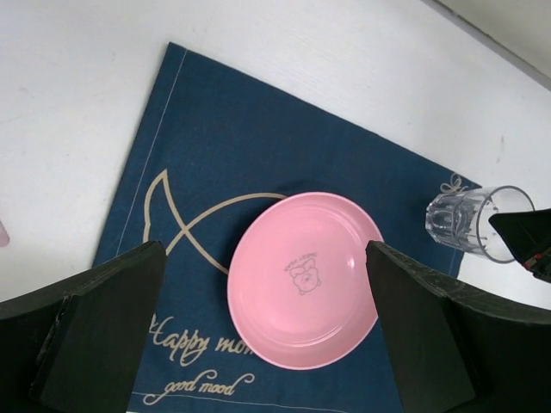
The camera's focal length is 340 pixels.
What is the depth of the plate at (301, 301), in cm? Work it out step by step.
Real span ≈ 19.7 cm
Opposite edges: (298, 369), (309, 192)
Span in the image = √((309 − 298)² + (369 − 192)²) = 177 px
Distance = focal length × real span / span in the image = 340 × 19.7 / 177 = 37.8 cm
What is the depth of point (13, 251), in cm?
29.4
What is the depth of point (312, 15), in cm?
38.9
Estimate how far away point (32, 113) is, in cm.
29.5
